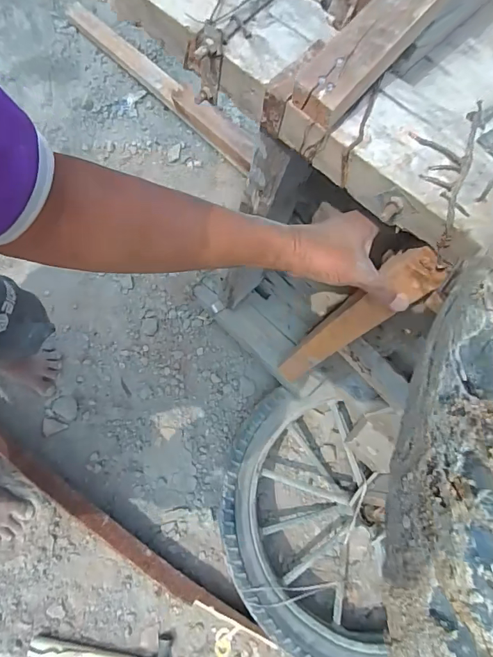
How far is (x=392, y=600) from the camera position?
205mm

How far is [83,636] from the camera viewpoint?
2.844ft

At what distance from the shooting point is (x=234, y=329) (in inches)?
36.12

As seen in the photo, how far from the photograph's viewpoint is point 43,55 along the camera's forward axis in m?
1.243

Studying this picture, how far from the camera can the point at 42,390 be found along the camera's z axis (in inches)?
37.80

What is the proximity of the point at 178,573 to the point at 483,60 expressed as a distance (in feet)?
3.026

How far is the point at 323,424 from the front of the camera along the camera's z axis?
41.19 inches

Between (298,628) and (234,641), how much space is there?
0.496 ft

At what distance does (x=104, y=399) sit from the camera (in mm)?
988

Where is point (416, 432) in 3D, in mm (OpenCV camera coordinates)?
(77, 46, 215)

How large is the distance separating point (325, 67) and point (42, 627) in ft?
3.380

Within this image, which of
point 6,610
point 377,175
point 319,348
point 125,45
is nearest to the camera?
point 377,175

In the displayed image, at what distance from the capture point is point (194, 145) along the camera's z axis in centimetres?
117.3

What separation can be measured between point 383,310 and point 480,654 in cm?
34.9

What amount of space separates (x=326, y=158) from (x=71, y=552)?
0.892 m

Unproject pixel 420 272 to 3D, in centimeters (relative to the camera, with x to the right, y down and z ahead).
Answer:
(15.9, -5.4, 41.9)

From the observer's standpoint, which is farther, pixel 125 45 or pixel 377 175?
pixel 125 45

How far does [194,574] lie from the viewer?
0.907 metres

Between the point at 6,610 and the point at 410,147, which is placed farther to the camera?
the point at 6,610

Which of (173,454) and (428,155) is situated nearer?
(428,155)

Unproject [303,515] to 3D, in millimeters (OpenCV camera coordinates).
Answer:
(114, 383, 970)

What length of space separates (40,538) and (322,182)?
858mm

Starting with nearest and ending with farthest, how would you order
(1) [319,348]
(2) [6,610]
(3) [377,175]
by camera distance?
(3) [377,175], (1) [319,348], (2) [6,610]
